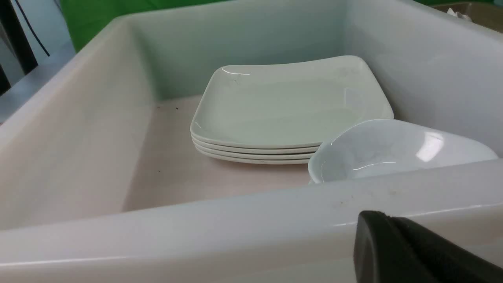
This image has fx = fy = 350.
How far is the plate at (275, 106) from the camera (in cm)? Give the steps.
True size ≈ 24.2 cm
Edge pixels: (196, 112), (384, 96)
Apparent size = √((384 − 196)² + (112 − 96)²) = 189 px
Depth = focal length × true size ÷ apparent size = 350 × 24.2 ÷ 189 = 44.8 cm
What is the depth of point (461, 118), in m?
0.332
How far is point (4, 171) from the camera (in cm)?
23.1
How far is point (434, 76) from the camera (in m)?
0.369
